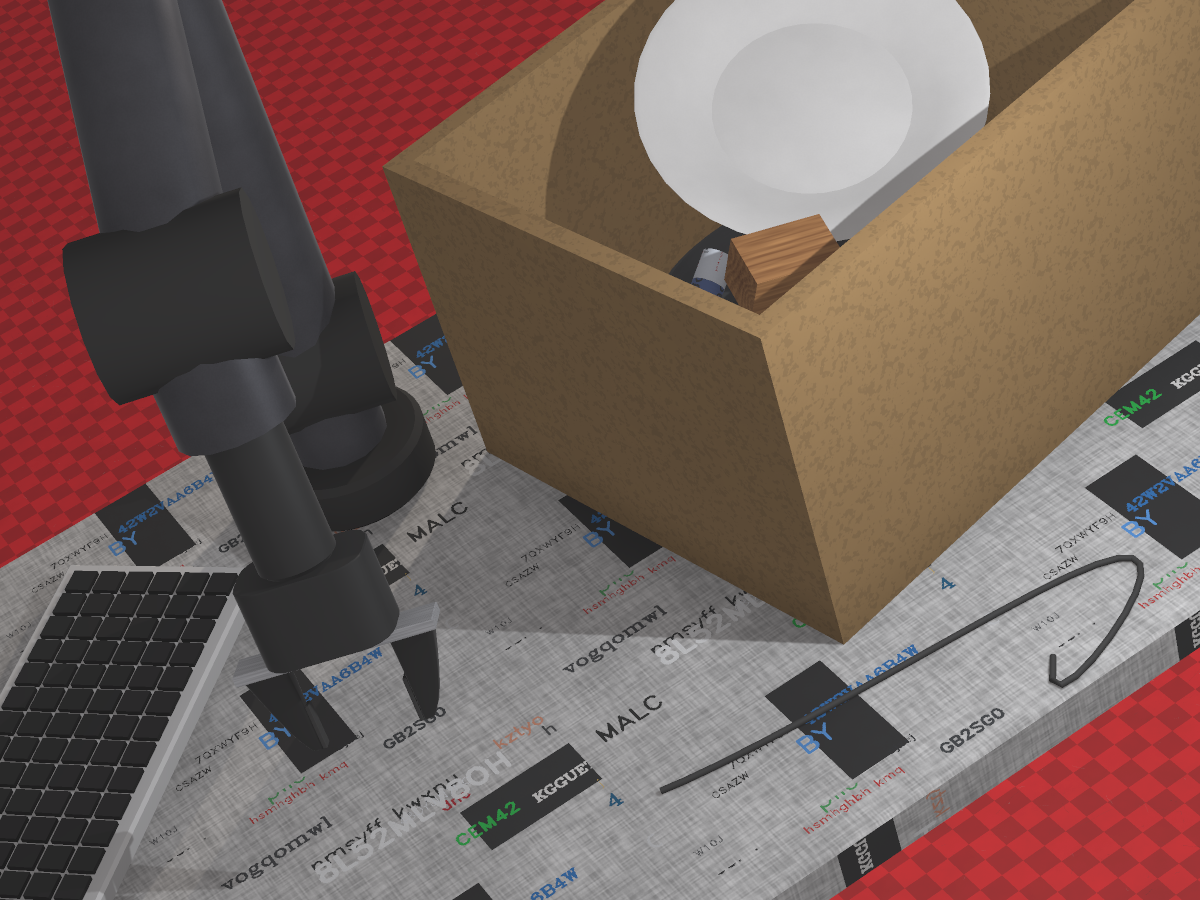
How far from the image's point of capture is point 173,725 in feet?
5.115

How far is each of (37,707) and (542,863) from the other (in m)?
0.343

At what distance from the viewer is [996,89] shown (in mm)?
1757

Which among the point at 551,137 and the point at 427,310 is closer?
the point at 551,137

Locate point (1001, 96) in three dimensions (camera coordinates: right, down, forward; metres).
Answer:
(0.256, -0.225, 1.757)

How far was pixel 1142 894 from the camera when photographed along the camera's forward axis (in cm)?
246.3

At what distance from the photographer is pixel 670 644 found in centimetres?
152.9

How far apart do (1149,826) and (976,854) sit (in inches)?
6.27

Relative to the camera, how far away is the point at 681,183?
60.16 inches

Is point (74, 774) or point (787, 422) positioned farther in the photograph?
point (74, 774)

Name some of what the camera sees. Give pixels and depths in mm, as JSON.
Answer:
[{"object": "plate", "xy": [807, 105], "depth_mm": 1562}]

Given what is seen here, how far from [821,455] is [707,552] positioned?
0.149 metres

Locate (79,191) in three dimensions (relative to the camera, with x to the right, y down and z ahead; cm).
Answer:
(-71.3, -35.4, 377.6)

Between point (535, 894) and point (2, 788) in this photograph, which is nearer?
point (535, 894)

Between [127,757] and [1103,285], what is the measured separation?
607mm

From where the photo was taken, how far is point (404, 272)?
11.309ft

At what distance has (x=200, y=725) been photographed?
1574mm

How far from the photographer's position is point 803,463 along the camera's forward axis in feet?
4.641
